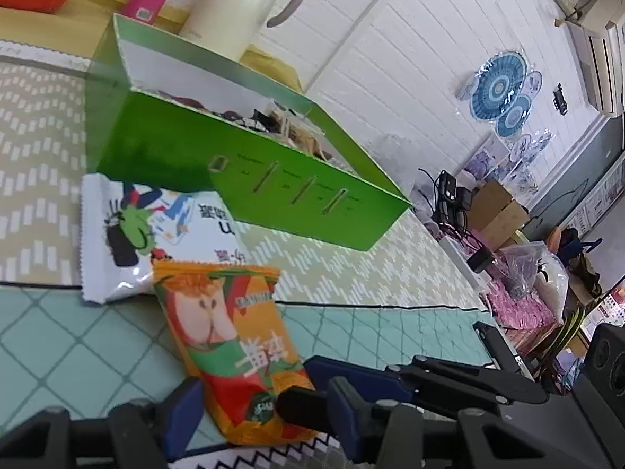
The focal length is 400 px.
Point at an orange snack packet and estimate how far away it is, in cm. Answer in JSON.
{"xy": [223, 318], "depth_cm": 16.7}
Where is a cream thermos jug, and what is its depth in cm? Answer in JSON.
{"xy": [232, 9], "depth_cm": 56.9}
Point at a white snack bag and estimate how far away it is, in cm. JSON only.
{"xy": [132, 225], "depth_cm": 18.2}
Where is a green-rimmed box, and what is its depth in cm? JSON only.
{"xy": [144, 136], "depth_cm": 20.2}
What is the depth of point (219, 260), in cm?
20.2
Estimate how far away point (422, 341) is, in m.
0.336
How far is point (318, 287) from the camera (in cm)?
29.4
